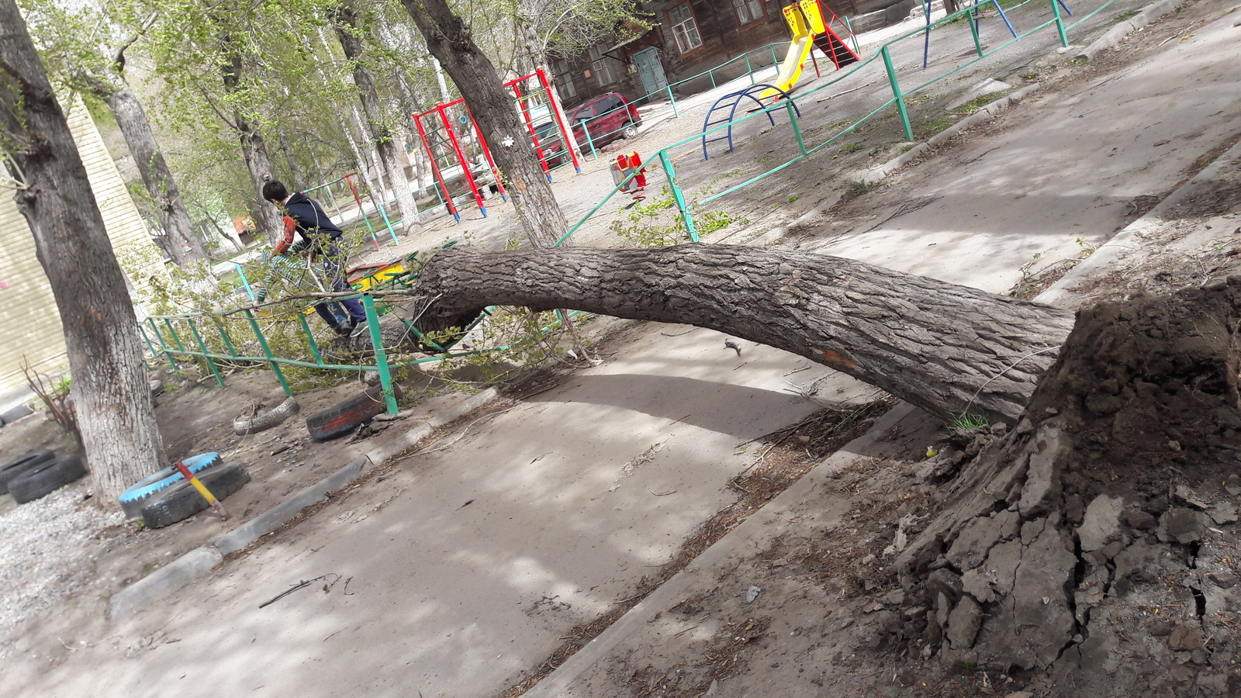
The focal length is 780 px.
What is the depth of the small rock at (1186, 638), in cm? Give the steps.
Edge pixels: (1167, 639), (1205, 639)
Actual span ≈ 8.5 cm
Apparent span = 1205 - 1167 = 38 px
Depth = focal length × actual span / apparent span = 780 × 8.5 / 38 = 174.5 cm
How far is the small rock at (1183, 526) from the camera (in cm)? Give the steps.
Edge pixels: (1163, 526), (1202, 526)
Actual span ≈ 9.4 cm
Apparent span = 1202 - 1163 = 39 px
Depth = focal length × actual span / apparent span = 780 × 9.4 / 39 = 188.0 cm
